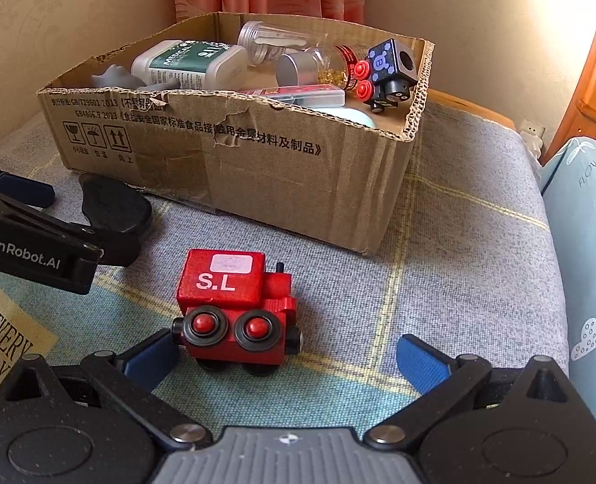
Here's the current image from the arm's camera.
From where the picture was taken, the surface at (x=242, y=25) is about 13.1 inches away.
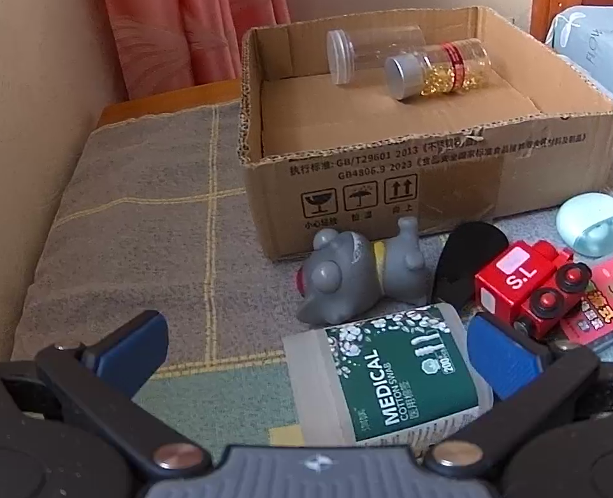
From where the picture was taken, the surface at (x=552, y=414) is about 2.8 inches away.
